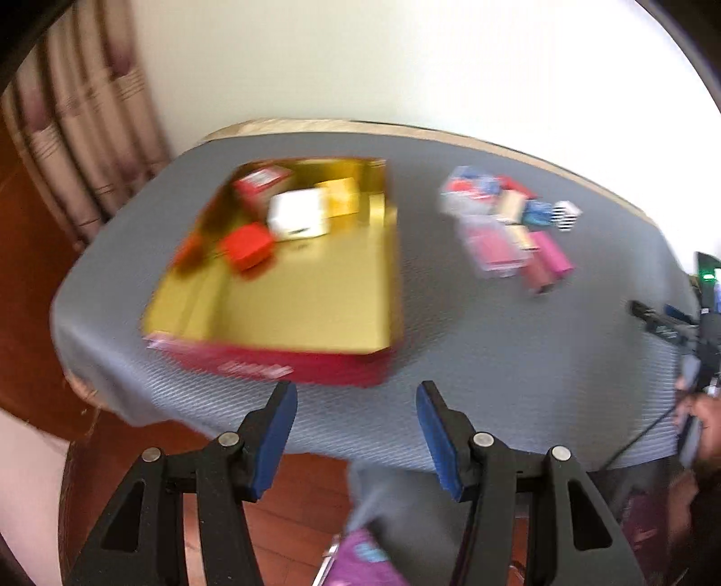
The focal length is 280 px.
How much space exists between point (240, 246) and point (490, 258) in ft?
0.753

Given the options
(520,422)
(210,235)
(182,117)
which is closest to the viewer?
(520,422)

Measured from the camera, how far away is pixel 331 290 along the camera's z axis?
0.759 feet

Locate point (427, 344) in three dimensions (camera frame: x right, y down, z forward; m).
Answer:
(0.054, 0.024, 0.201)

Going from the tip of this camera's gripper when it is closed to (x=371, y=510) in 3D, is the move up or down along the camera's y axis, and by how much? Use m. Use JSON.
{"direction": "down", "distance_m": 0.124}

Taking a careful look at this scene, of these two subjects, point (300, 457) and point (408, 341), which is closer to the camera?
point (408, 341)

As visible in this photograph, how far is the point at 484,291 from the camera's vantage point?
22.6 centimetres

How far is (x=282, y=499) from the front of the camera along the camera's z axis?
56.4cm

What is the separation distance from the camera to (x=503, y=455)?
64 mm

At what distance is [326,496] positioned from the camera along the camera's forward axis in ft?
1.874

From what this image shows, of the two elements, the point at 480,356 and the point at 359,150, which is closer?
the point at 480,356

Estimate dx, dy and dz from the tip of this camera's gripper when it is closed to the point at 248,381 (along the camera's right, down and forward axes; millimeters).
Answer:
(-78, 15, 55)

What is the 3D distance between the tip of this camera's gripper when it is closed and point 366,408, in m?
0.054

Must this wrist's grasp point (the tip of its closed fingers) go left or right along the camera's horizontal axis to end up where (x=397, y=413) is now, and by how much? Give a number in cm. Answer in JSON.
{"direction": "right", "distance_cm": 2.8}

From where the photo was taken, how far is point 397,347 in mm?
200

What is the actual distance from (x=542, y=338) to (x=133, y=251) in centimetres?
46.8

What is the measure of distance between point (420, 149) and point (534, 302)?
318 millimetres

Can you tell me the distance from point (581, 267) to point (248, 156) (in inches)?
20.53

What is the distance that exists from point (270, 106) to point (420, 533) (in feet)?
2.547

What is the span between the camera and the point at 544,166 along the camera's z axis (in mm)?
388

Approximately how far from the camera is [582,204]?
322 millimetres

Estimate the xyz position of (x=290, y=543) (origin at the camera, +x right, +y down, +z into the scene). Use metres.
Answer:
(-0.163, 0.579, 0.497)

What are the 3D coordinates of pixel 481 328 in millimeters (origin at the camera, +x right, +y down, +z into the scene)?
(101, 13, 205)

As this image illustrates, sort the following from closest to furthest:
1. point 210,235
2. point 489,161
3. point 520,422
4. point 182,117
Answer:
point 520,422, point 210,235, point 489,161, point 182,117

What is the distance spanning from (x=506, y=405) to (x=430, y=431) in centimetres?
11.6

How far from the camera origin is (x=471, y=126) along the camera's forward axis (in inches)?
17.85

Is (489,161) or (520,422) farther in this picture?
(489,161)
